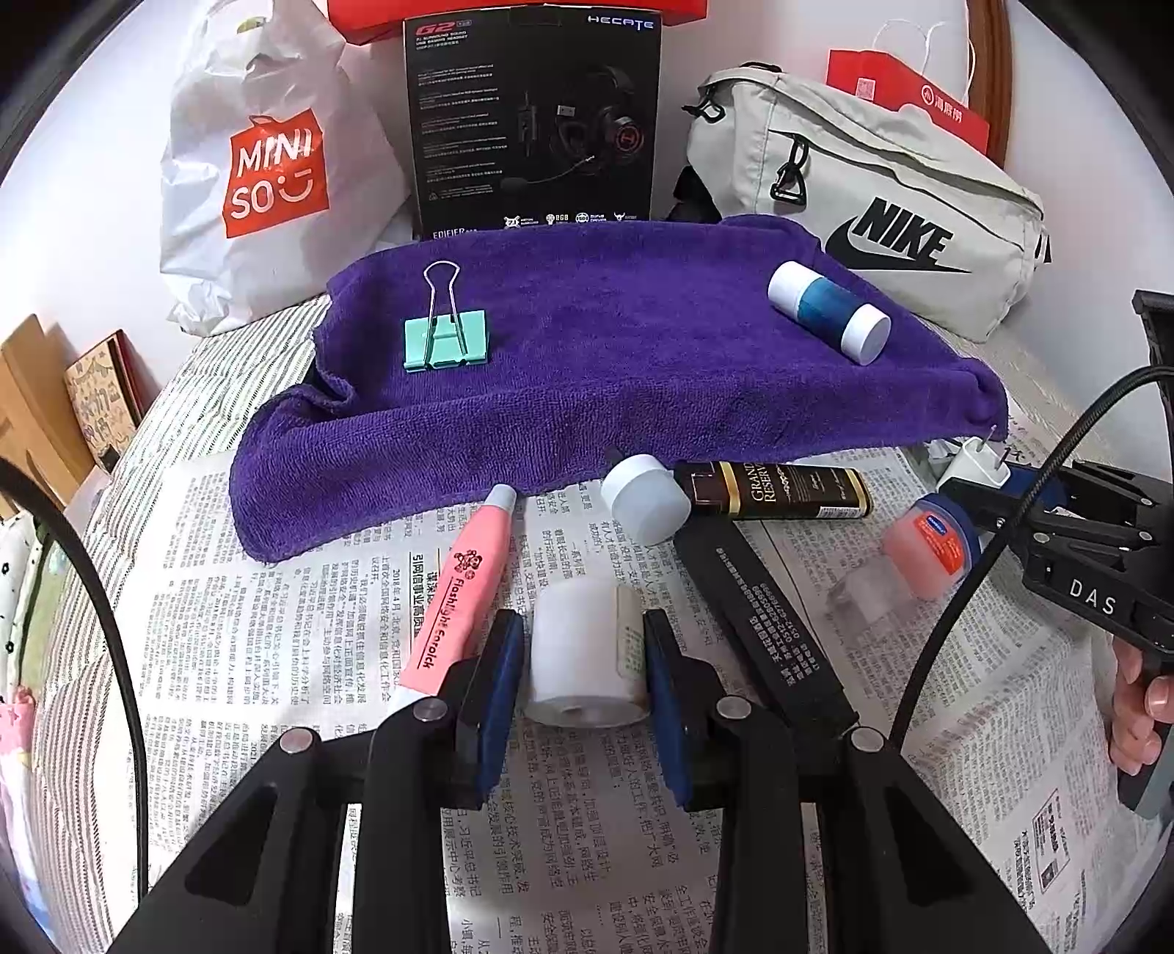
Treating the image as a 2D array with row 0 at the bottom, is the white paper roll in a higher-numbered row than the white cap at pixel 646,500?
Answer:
no
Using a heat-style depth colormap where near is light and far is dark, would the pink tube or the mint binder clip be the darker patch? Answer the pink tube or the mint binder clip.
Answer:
the mint binder clip
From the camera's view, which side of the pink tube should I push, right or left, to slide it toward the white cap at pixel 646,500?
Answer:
left
